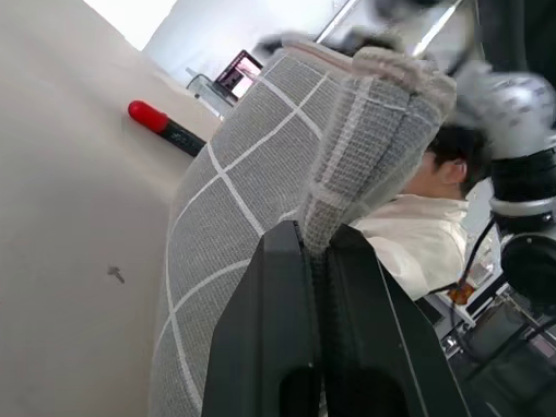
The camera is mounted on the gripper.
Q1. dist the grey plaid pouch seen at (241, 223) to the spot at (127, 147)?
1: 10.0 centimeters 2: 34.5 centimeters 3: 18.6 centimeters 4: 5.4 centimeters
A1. 3: 18.6 centimeters

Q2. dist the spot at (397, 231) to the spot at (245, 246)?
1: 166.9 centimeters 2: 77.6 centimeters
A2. 2: 77.6 centimeters

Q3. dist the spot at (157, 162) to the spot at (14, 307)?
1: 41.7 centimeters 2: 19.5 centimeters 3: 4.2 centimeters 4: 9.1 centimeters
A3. 2: 19.5 centimeters

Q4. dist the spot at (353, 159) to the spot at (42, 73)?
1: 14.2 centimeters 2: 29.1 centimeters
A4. 2: 29.1 centimeters

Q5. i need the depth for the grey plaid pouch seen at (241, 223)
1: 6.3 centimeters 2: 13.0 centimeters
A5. 2: 13.0 centimeters

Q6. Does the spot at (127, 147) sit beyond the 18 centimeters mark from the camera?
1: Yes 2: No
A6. 1: Yes

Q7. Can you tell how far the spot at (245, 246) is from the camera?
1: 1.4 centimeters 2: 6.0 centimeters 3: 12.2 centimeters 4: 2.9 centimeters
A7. 3: 12.2 centimeters

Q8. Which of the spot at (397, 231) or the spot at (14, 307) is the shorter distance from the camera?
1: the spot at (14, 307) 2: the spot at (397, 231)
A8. 1: the spot at (14, 307)

